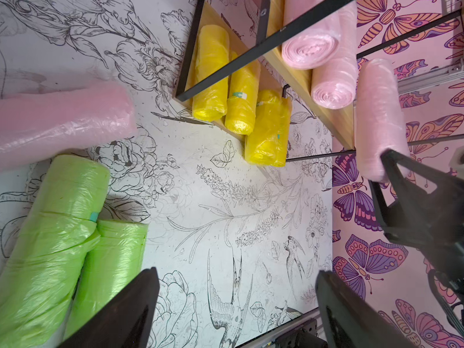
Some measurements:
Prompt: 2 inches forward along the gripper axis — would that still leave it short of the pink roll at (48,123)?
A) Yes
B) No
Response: A)

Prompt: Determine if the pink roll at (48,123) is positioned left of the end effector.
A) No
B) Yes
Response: B)

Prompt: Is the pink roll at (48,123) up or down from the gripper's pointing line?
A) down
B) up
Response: B)

